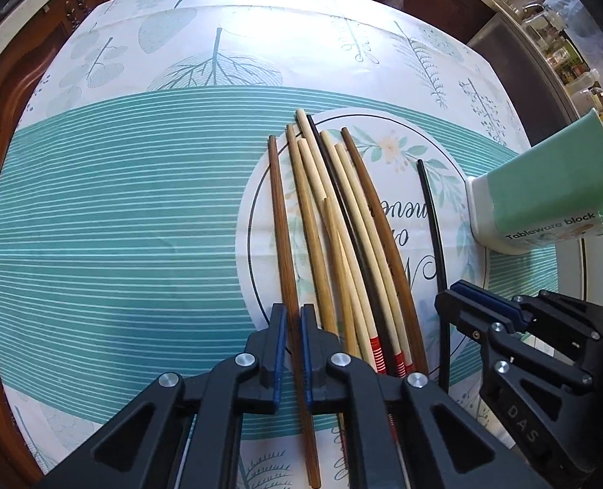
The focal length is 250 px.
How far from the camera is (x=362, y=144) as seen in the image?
159mm

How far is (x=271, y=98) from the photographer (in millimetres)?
150

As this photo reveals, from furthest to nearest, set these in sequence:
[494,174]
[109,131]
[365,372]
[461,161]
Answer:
[461,161], [494,174], [109,131], [365,372]

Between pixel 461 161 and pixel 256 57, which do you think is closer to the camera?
pixel 256 57

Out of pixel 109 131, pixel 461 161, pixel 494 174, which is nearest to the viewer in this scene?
pixel 109 131

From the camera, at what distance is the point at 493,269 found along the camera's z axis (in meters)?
0.18

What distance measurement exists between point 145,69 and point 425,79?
265 mm

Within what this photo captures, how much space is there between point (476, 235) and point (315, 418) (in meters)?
0.18

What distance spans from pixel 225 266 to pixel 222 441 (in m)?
0.09

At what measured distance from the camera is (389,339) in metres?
0.14

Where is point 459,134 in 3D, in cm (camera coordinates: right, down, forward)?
(15.7, -10.8, 19.2)

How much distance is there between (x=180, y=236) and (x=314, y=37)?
209 mm

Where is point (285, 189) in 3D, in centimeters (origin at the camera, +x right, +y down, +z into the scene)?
(-0.9, -3.2, 14.2)

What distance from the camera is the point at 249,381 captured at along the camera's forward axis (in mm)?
72

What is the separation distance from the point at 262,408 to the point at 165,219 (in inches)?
4.26

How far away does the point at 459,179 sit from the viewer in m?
0.18

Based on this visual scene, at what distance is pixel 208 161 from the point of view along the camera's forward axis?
13.4cm

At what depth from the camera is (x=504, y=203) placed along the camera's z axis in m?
0.14

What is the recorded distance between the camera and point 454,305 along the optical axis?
0.13 m

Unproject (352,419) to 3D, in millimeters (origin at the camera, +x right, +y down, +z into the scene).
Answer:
(14, 47, 54)

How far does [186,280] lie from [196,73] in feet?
0.48

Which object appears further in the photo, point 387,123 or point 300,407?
point 387,123

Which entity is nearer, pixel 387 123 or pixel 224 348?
pixel 224 348
